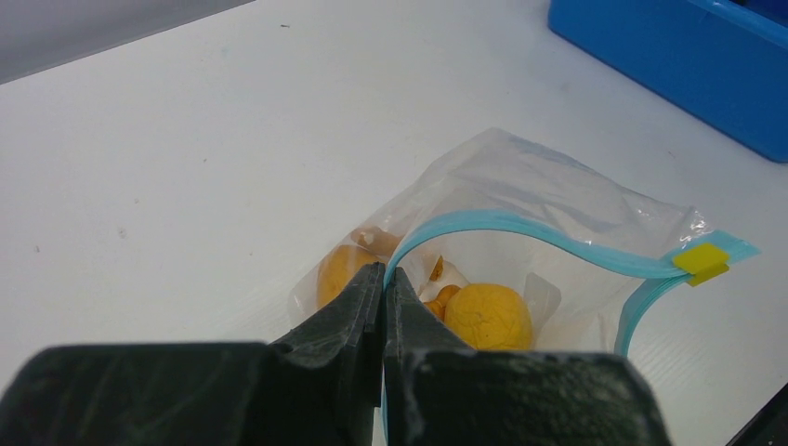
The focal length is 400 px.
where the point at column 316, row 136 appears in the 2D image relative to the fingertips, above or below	Above.
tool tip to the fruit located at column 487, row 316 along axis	36 millimeters.
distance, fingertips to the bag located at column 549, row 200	283 millimeters.
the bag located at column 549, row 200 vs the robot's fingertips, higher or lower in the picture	Higher.
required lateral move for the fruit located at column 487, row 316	Right.
